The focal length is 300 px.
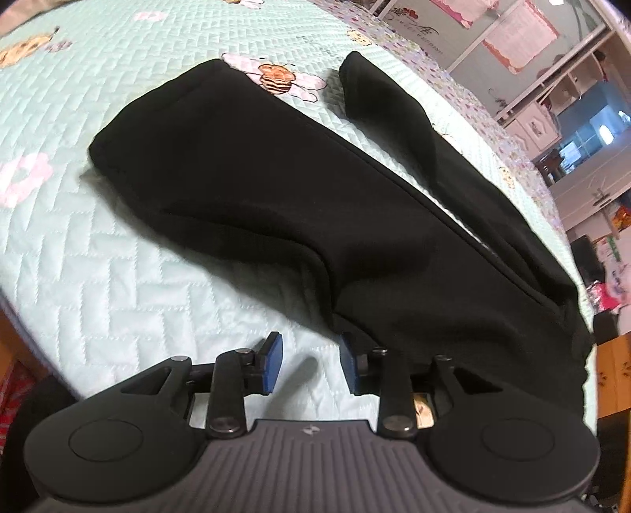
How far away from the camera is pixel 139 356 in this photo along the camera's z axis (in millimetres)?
137

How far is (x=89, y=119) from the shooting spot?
173 mm

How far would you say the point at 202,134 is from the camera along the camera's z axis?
0.19 metres

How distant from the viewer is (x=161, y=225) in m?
0.16

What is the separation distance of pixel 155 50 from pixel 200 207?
10.94 inches

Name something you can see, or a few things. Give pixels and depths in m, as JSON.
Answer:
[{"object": "pale-green quilted bedspread", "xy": [98, 284], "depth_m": 0.140}]

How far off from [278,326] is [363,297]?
0.191 feet

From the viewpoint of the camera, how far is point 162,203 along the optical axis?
0.16 meters

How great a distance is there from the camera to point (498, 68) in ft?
4.88

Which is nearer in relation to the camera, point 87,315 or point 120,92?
point 87,315

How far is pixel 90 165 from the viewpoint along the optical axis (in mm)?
162

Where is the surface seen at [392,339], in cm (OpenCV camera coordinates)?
(5.5, 4.9, 18.9)

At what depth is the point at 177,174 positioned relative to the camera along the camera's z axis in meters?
0.17

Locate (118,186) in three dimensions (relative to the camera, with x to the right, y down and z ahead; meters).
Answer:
(-0.127, -0.053, 0.158)

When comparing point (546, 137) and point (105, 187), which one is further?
point (546, 137)

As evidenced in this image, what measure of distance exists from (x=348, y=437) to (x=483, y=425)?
33mm

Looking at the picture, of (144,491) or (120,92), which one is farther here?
(120,92)

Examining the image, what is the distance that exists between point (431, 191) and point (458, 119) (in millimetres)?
551
